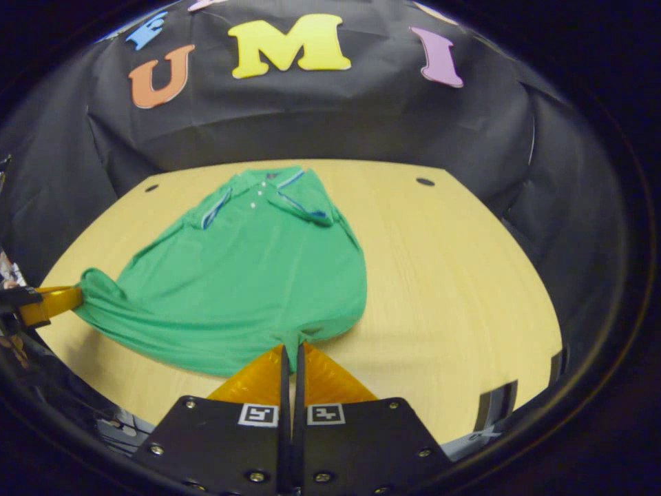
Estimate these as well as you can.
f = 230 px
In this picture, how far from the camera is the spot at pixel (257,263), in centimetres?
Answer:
around 29.9 centimetres
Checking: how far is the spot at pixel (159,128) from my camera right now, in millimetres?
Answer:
around 484 millimetres
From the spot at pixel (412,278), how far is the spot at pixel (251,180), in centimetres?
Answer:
around 44.3 centimetres
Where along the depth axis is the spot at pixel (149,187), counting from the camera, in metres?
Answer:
around 0.540 metres
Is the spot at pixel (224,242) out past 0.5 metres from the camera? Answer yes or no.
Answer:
no
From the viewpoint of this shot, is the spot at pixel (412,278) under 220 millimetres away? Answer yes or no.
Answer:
no
